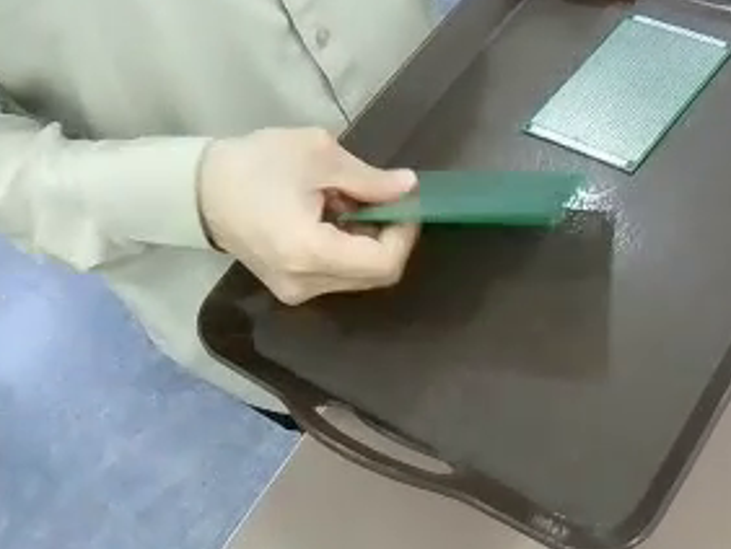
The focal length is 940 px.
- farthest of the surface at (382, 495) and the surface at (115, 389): surface at (115, 389)
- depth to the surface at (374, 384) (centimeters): 49.6
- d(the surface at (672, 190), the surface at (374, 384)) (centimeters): 20.0
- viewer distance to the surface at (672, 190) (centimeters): 50.9
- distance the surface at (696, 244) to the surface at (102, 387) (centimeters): 161.7
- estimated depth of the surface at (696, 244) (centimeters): 48.2
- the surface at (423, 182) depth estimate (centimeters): 50.4
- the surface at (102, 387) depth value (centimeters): 190.4
